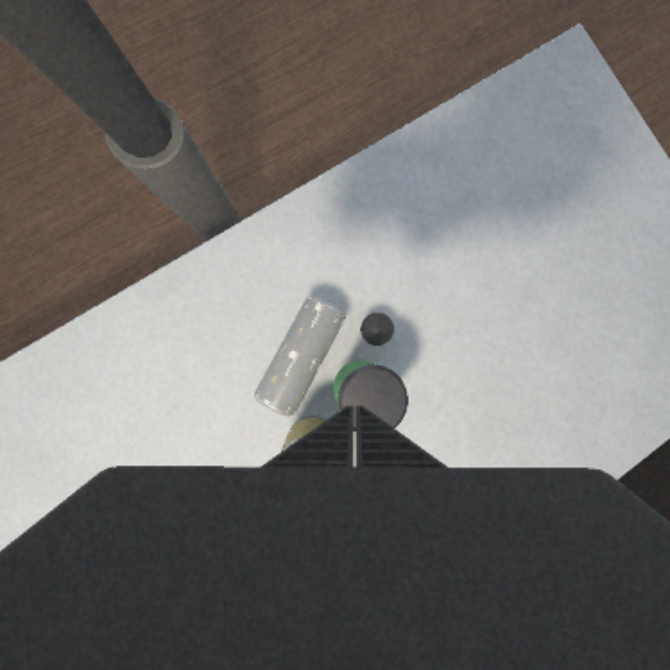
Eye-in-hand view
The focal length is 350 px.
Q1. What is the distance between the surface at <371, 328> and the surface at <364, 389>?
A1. 10.4 cm.

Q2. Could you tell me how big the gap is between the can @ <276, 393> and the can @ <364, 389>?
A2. 2.3 cm.

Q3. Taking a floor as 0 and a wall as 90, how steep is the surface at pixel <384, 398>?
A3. 0°.

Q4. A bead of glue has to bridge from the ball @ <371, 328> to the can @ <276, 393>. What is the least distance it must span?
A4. 2.0 cm.

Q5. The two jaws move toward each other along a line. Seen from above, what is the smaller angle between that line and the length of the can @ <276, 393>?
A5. 63°.

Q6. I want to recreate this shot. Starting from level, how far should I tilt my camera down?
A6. 87°.

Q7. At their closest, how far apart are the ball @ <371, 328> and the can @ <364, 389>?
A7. 2.1 cm.

